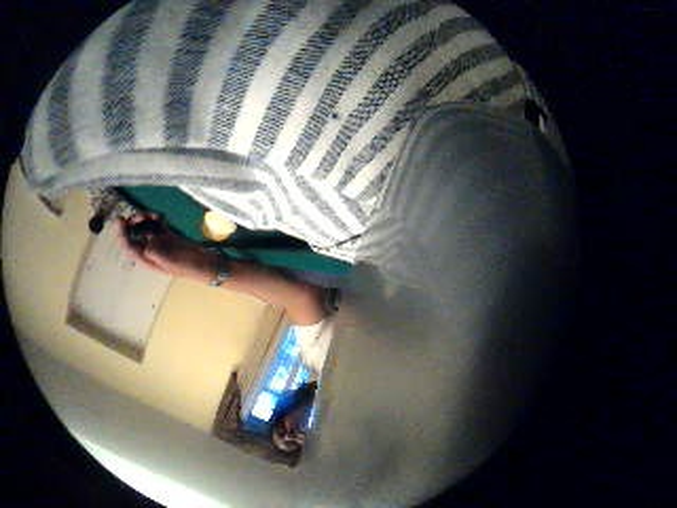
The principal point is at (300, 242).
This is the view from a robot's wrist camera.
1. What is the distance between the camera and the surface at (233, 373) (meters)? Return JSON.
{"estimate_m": 1.99}
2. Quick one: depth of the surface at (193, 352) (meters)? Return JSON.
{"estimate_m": 1.87}
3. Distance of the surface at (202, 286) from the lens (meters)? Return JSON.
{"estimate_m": 2.23}
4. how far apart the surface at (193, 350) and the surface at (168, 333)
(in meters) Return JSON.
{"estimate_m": 0.46}
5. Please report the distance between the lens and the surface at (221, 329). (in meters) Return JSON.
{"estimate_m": 2.17}
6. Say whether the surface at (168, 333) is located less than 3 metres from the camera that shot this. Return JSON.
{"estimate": true}
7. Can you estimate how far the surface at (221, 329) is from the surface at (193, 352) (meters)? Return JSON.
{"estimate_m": 0.59}
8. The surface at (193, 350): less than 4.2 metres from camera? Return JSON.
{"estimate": true}
